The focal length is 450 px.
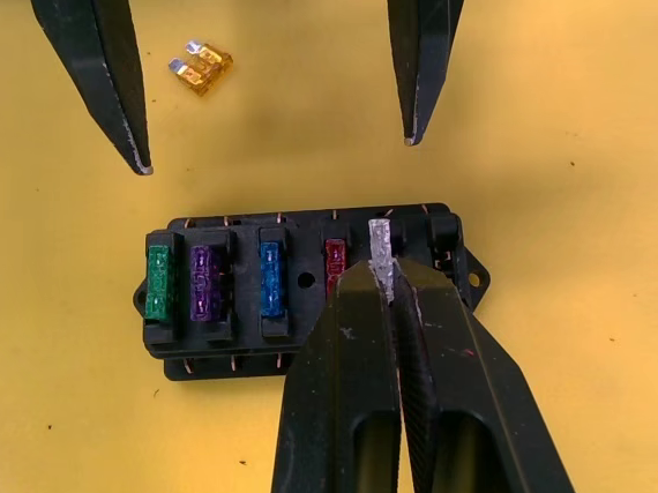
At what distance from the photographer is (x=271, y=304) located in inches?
4.96

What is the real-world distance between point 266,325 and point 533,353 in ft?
0.276

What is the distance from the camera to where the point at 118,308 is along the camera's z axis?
0.486 feet

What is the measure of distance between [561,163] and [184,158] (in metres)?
0.134

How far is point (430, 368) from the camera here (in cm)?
6.4

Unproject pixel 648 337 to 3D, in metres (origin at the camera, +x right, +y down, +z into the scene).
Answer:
(0.103, 0.029, 0.137)

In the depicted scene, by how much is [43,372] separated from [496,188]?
16.2 cm

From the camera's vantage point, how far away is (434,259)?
0.441ft

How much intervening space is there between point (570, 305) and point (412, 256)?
2.22 inches

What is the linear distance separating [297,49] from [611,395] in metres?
0.160

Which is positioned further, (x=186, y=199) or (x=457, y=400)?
(x=186, y=199)

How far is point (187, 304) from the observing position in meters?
0.131

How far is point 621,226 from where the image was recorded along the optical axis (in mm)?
147

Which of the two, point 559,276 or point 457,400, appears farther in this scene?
point 559,276

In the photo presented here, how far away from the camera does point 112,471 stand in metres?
0.137

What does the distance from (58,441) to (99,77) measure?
11.1cm

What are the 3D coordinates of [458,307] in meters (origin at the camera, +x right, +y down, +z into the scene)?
(0.022, 0.010, 0.073)

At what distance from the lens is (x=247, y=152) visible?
15.8 cm

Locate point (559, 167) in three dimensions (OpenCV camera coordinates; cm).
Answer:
(8.1, -2.8, 15.2)

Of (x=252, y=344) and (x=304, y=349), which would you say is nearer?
(x=304, y=349)

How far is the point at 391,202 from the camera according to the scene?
149 millimetres
